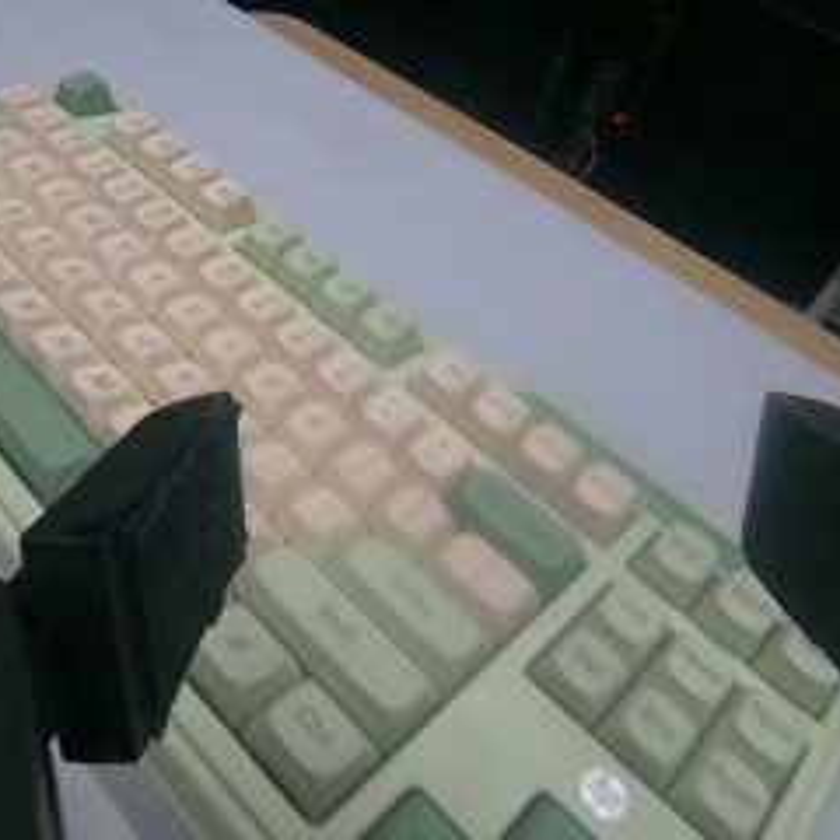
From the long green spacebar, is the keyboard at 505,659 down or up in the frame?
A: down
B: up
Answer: A: down
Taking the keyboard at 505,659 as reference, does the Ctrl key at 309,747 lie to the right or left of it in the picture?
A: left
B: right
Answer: A: left
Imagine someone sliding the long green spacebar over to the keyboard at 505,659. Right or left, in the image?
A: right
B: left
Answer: A: right
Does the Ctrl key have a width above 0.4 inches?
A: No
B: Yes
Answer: B: Yes
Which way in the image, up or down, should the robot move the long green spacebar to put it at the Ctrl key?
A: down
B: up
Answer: A: down
